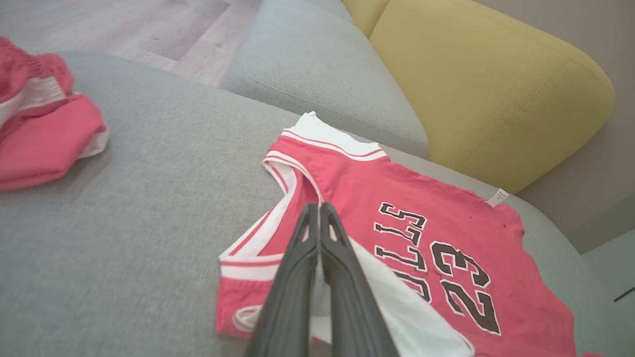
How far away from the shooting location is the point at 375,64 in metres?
0.89

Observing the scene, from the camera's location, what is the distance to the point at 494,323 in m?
0.26

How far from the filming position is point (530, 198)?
2.407 ft

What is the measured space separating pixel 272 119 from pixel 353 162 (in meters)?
0.14

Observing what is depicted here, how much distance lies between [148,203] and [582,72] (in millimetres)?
814

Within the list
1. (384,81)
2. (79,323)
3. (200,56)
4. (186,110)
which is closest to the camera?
(79,323)

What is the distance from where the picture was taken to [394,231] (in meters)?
0.28

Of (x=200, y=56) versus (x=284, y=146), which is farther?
(x=200, y=56)

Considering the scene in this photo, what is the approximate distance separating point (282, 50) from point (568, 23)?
93.0cm

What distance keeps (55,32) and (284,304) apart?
140.4cm

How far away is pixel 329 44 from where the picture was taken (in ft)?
2.53

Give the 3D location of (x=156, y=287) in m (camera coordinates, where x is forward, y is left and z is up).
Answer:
(0.162, 0.110, -0.067)

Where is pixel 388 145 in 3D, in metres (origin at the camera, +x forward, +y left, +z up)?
(0.626, -0.184, 0.115)

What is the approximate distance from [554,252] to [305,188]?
52.2 cm

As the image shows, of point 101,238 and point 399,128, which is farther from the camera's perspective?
point 399,128

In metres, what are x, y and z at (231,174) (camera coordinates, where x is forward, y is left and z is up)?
(0.249, 0.088, 0.015)

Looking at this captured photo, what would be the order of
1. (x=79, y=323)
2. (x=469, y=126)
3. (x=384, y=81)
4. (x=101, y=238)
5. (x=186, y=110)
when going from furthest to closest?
(x=384, y=81)
(x=469, y=126)
(x=186, y=110)
(x=101, y=238)
(x=79, y=323)

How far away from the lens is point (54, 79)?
0.646 feet

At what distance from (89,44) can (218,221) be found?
118.4 centimetres

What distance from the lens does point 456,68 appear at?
721 mm

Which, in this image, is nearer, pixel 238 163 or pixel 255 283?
pixel 255 283

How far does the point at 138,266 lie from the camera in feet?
0.54

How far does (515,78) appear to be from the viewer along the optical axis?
54.9 cm
